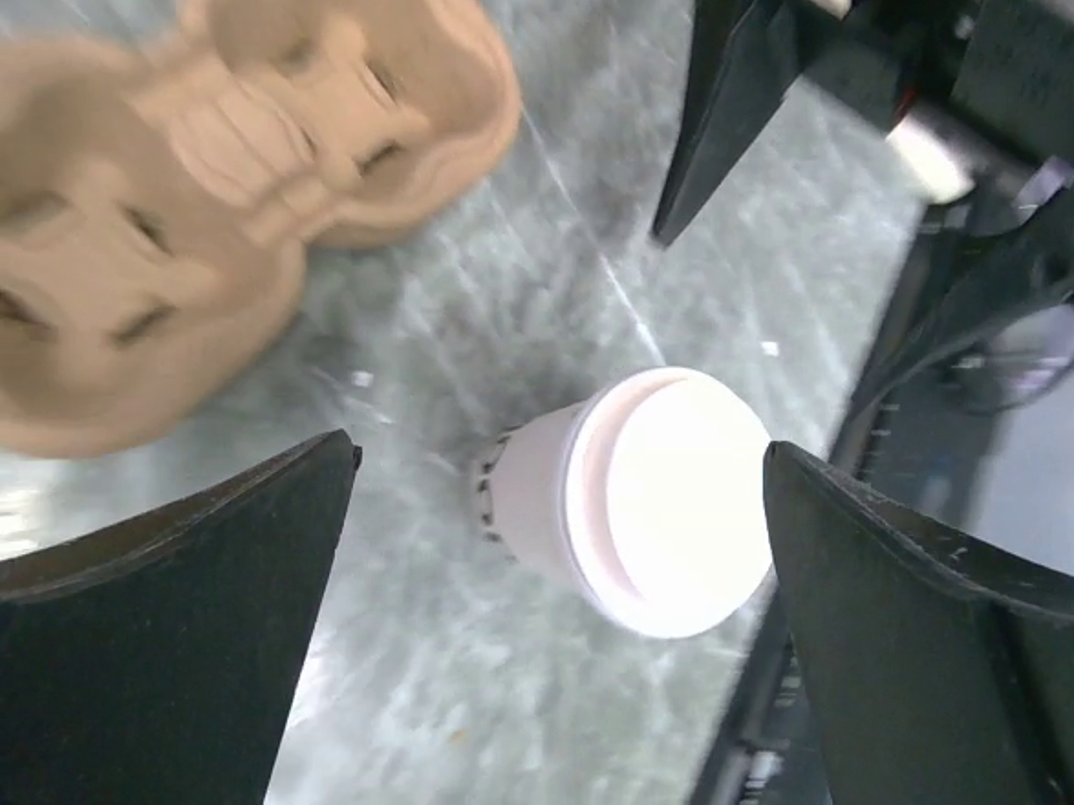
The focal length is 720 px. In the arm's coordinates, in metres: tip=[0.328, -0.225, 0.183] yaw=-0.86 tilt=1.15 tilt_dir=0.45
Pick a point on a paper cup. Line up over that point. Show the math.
Paper cup: at (628, 494)
Going straight down, the gripper lands at: (361, 482)
Gap right in the picture ≈ 0.054 m
Gap up in the picture ≈ -0.006 m
Picture right, in the arm's axes = (cos(yaw), sin(yaw)) = (cos(-0.86), sin(-0.86)) = (0.652, -0.758)
Picture up, in the arm's axes = (-sin(yaw), cos(yaw)) = (0.758, 0.652)
Move = gap right × picture right + gap up × picture up = 0.054 × (0.652, -0.758) + (-0.006) × (0.758, 0.652) = (0.031, -0.045) m
Target = tip + move = (0.328, -0.225) + (0.031, -0.045) = (0.359, -0.270) m
Distance to move = √(0.031² + (-0.045)²) = 0.055 m
Lined up to begin with (within 0.02 m)? 0.055 ≥ 0.02, so no
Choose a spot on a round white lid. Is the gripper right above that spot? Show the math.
Round white lid: at (685, 476)
Going straight down, the gripper lands at: (361, 482)
Gap right in the picture ≈ 0.077 m
Gap up in the picture ≈ 0.001 m
Picture right, in the arm's axes = (cos(yaw), sin(yaw)) = (cos(-0.86), sin(-0.86)) = (0.652, -0.758)
Picture up, in the arm's axes = (-sin(yaw), cos(yaw)) = (0.758, 0.652)
Move = gap right × picture right + gap up × picture up = 0.077 × (0.652, -0.758) + 0.001 × (0.758, 0.652) = (0.051, -0.058) m
Target = tip + move = (0.328, -0.225) + (0.051, -0.058) = (0.379, -0.283) m
Distance to move = √(0.051² + (-0.058)²) = 0.077 m
Lined up (within 0.02 m)? 0.077 ≥ 0.02, so no
